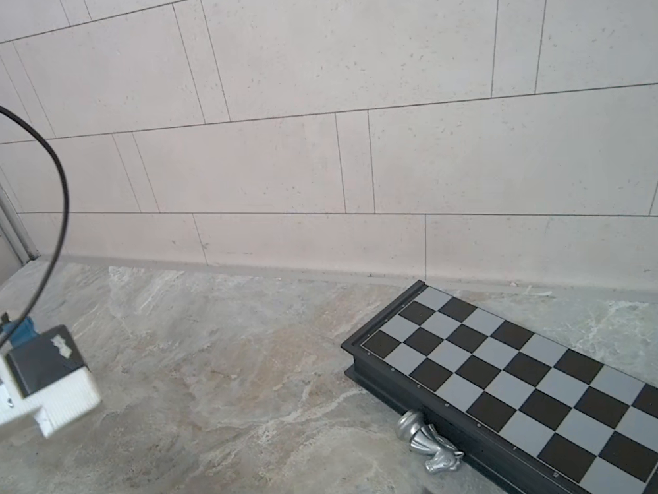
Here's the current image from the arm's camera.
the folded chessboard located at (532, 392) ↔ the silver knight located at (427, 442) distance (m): 0.091
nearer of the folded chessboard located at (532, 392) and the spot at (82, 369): spot at (82, 369)
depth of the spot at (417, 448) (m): 0.372
